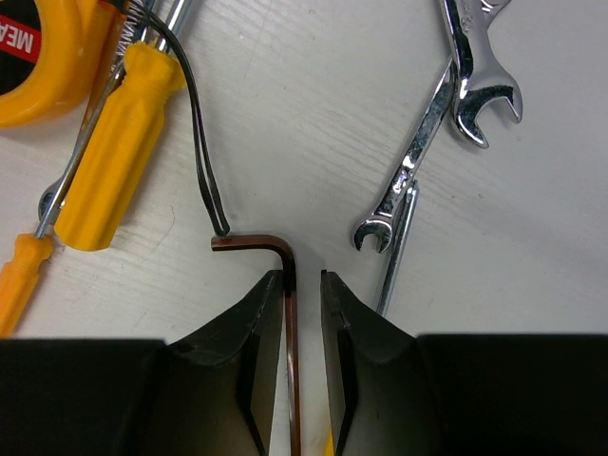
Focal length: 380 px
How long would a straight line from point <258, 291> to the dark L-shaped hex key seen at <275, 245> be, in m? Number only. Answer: 0.031
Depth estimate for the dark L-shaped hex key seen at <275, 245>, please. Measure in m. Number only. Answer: 0.145
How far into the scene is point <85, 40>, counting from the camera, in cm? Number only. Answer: 10.3
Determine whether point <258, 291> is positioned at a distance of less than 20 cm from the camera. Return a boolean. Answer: True
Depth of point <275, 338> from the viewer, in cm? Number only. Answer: 13.7
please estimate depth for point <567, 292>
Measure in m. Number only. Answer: 0.171
